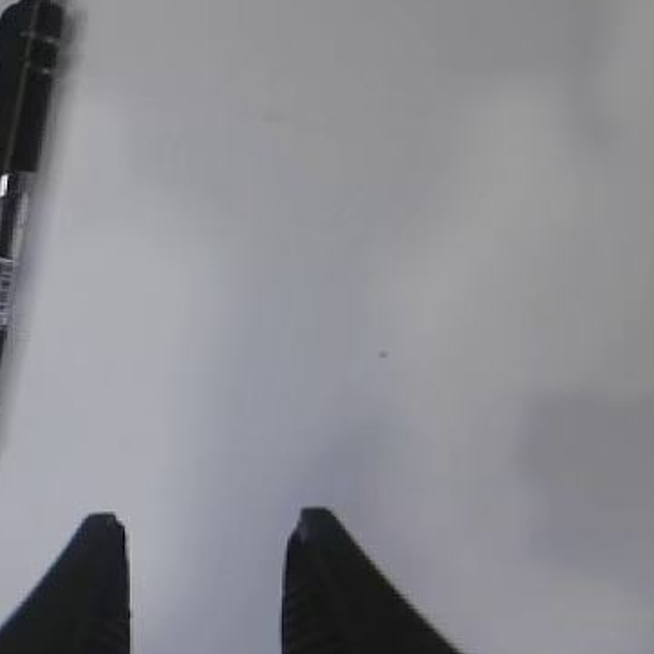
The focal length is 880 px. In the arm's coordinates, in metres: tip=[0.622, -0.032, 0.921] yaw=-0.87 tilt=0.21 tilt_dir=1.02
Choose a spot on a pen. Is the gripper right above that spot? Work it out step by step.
Pen: at (29, 26)
Where the gripper would land: (220, 342)
Offset right in the picture ≈ -0.049 m
Offset up in the picture ≈ 0.083 m
Picture right, in the arm's axes = (cos(yaw), sin(yaw)) = (cos(-0.87), sin(-0.87)) = (0.645, -0.764)
Picture up, in the arm's axes = (-sin(yaw), cos(yaw)) = (0.764, 0.645)
Move = offset right * picture right + offset up * picture up = -0.049 * (0.645, -0.764) + 0.083 * (0.764, 0.645) = (0.032, 0.091) m
New position = tip + move = (0.622, -0.032) + (0.032, 0.091) = (0.654, 0.059) m
Distance to move = sqrt(0.032^2 + 0.091^2) = 0.096 m
Lined up (within 0.02 m)? 0.096 >= 0.02, so no
